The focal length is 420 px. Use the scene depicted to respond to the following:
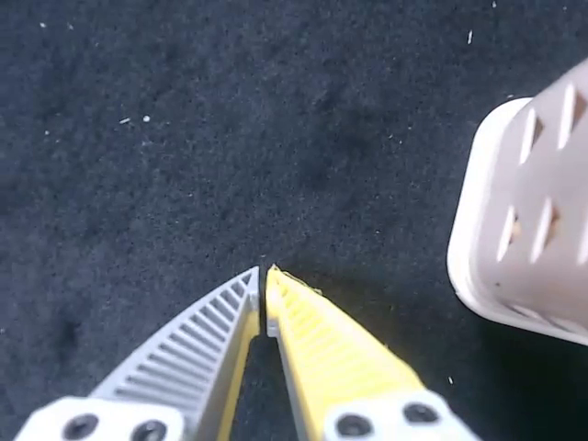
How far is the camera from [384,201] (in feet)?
0.44

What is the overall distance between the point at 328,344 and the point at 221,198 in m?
0.06

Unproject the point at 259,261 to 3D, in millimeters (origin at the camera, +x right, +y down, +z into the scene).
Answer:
(-8, 15, 135)

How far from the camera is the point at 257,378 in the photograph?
0.13 m

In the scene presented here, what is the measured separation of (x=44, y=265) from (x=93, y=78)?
6.4 cm

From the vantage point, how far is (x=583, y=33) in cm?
13.9

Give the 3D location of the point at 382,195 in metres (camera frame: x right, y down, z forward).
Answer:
(0.032, -0.007, 0.136)

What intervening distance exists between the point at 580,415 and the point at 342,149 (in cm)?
11.2

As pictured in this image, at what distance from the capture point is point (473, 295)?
0.13 m

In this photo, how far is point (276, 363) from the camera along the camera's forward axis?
0.13m

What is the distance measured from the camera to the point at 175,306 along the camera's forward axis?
0.439 ft

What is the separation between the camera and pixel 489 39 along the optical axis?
5.49 inches

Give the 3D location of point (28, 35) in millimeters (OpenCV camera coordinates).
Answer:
(-87, -61, 142)

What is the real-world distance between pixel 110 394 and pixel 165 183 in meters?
0.07

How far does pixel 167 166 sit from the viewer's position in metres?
0.14

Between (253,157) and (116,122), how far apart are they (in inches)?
1.85

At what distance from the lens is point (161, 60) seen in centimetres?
14.0

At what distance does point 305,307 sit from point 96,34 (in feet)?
0.38
